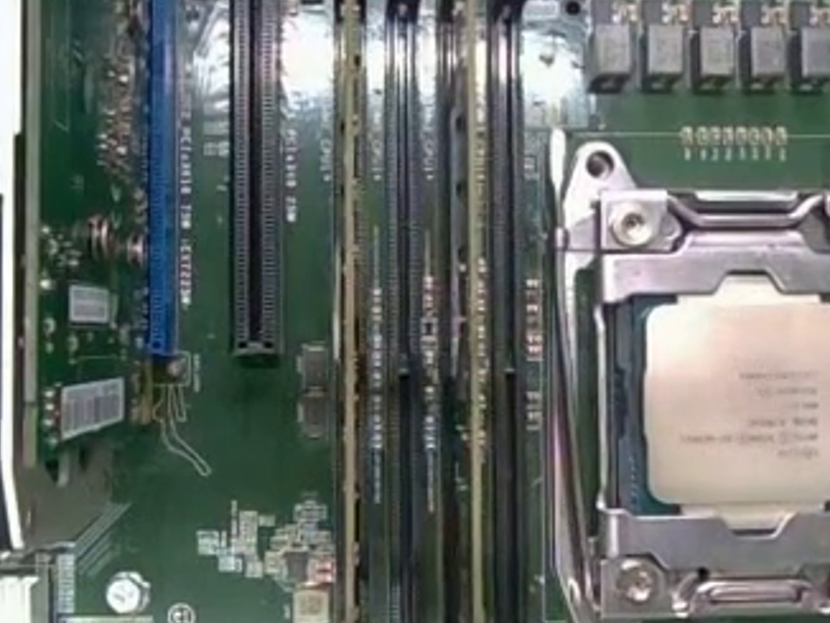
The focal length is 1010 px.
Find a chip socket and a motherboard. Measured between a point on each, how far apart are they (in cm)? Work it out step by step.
Chip socket: at (754, 367), depth ≈ 19.4 cm
Motherboard: at (283, 194), depth ≈ 19.8 cm
Difference across the image ≈ 9.7 cm
Depth difference = 19.8 − 19.4 = 0.4 cm
Straight-line distance = √(difference across the image² + depth difference²) = √(9.7² + 0.4²) = 9.7 cm
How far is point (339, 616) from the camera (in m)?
0.20
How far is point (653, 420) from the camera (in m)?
0.19
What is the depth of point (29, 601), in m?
0.19
